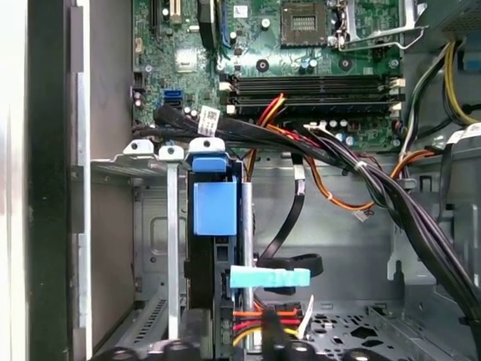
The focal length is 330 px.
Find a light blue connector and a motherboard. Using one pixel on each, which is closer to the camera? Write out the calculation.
Light blue connector: pixel (244, 277), depth ≈ 12.7 cm
Motherboard: pixel (224, 49), depth ≈ 30.4 cm
Compare the depths: 12.7 < 30.4
Closer: light blue connector
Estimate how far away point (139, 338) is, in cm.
22.0
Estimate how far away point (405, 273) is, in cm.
25.5
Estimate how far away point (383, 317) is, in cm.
29.9
